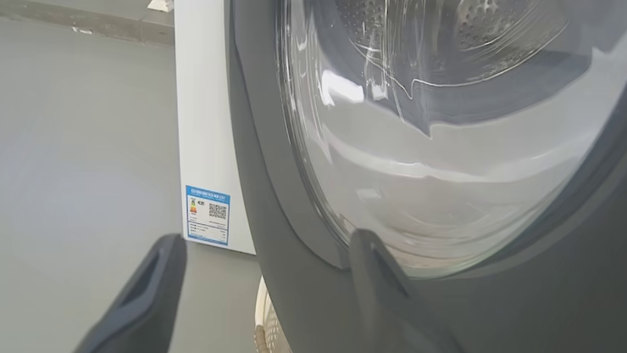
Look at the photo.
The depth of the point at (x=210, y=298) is fifty-eight centimetres.
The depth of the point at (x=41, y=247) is fifty-nine centimetres.
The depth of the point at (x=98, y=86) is ninety-six centimetres.
